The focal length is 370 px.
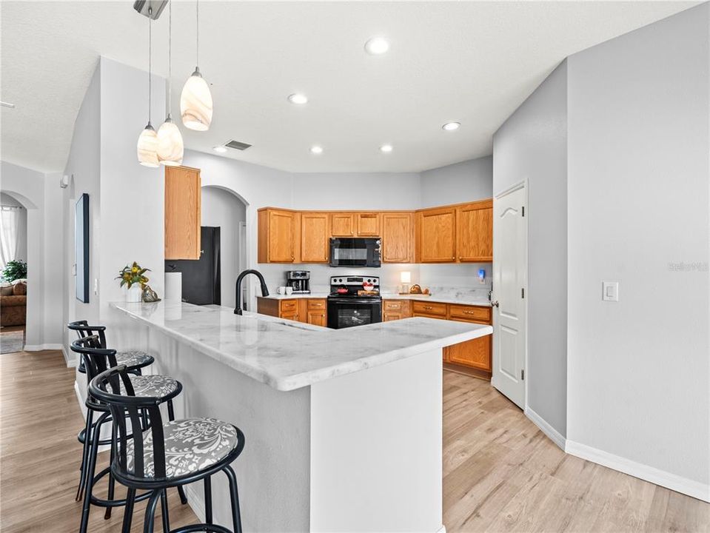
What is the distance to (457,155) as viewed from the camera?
16.0 feet

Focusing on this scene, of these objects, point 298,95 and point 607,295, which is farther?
point 298,95

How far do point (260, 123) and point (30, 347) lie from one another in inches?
198

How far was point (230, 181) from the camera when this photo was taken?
5.14 meters

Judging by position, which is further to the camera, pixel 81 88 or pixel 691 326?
pixel 81 88

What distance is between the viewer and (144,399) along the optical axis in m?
1.06

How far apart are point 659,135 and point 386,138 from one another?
2590mm

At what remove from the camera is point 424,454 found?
1510 mm

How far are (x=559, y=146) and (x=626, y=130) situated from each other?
41 cm

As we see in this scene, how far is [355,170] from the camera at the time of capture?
5.71 meters

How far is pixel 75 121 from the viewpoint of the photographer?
3730 millimetres

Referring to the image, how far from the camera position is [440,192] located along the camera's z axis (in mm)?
5465

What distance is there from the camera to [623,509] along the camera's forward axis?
1947 mm

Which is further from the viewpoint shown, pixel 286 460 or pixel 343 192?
pixel 343 192

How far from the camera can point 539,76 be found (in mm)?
2809

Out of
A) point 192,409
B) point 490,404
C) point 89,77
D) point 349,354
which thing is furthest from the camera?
point 490,404

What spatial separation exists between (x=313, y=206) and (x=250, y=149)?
147 cm

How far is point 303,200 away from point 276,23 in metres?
3.68

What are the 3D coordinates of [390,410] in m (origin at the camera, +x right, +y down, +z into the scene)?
(0.13, 0.53, 1.38)

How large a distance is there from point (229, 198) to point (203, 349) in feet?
17.9

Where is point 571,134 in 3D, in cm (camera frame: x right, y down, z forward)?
(147, -90, 253)

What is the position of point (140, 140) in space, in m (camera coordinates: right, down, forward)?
(-1.14, -0.67, 1.97)

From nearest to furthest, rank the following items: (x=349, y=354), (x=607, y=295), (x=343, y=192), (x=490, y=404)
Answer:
(x=349, y=354)
(x=607, y=295)
(x=490, y=404)
(x=343, y=192)
